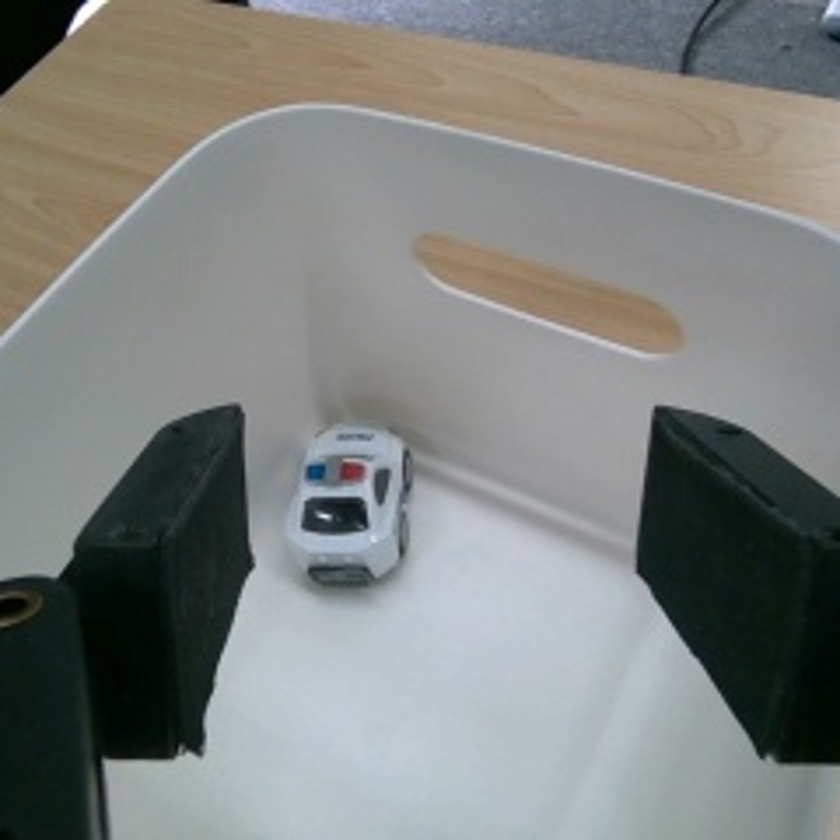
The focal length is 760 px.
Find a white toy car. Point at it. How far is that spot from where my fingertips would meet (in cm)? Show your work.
Where the fingertips would meet: pixel (440, 463), depth ~ 11.2 cm
White toy car: pixel (348, 512), depth ~ 26.1 cm
Ahead = object depth - fingertip depth = 26.1 - 11.2 = 14.9 cm
Right of the fingertips ~ -2.0 cm
Down from the fingertips ~ 2.6 cm
Distance = sqrt(ahead**2 + right**2 + down**2) = sqrt(14.9**2 + (-2.0)**2 + 2.6**2) = 15.3 cm
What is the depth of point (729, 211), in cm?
16.5
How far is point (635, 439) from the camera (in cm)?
24.2
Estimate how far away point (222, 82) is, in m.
0.482
